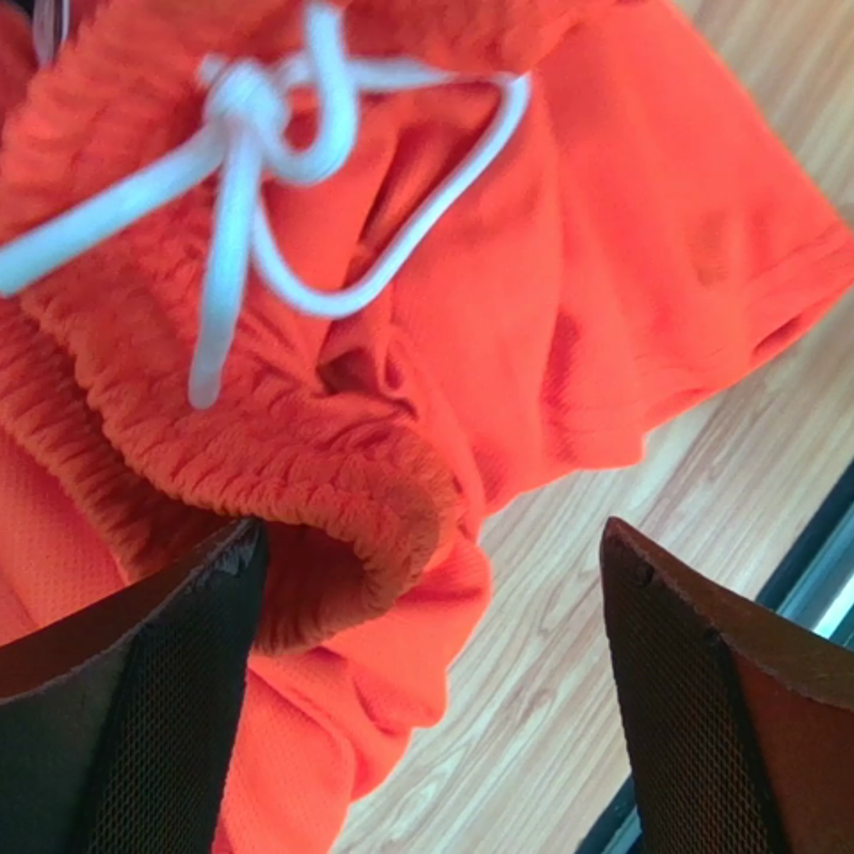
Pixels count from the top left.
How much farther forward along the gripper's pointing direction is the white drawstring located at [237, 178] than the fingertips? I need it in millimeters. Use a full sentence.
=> Along the tool axis, the white drawstring located at [237, 178] sits beyond the tool tip by 26 mm.
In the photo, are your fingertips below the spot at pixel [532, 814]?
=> No.
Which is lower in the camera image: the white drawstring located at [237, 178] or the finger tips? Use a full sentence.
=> In the camera image, the finger tips appear lower than the white drawstring located at [237, 178].
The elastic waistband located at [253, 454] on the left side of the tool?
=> Yes
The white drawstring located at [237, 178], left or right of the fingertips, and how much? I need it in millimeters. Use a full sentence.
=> The TCP must translate sideways to align with the white drawstring located at [237, 178], by 31 mm left.
